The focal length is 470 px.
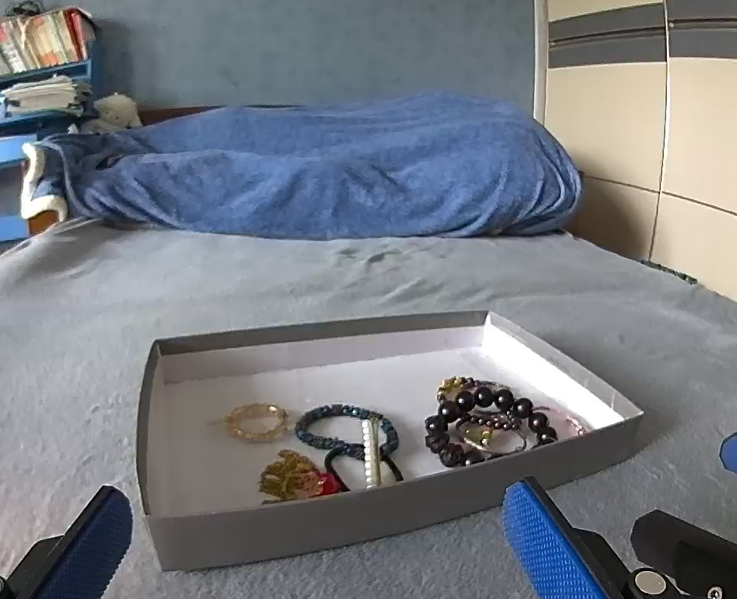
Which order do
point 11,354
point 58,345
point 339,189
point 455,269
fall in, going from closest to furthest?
point 11,354
point 58,345
point 455,269
point 339,189

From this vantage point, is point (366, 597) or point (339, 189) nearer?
point (366, 597)

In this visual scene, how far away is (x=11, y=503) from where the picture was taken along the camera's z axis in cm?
17.8

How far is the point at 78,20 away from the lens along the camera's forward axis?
3.952 ft

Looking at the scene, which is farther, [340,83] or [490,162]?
[340,83]

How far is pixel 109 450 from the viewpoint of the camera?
0.239 m

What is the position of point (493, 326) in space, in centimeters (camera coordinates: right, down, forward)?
(11.3, 2.2, 40.7)

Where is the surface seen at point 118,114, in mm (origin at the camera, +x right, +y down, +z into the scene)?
(-868, -697, 1404)

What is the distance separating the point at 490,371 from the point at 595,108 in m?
1.777

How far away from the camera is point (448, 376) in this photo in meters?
0.360

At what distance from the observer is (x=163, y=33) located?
1.471m

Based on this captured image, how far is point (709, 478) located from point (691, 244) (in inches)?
54.44

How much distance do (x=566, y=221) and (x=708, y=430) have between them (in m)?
0.932

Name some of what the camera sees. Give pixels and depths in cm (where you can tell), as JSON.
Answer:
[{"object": "pearl hair clip", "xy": [370, 455], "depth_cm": 24.6}, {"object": "gold ring-shaped bracelet", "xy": [256, 422]}, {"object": "shallow grey tray", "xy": [198, 542], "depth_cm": 15.8}, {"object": "cream wardrobe", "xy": [733, 124]}, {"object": "red element", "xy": [330, 483]}, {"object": "dark blue beaded bracelet", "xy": [318, 440]}]

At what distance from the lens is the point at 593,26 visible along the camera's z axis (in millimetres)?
1581

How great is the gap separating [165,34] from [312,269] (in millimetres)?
1469

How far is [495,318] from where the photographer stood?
407 millimetres

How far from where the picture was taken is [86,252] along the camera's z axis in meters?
0.707
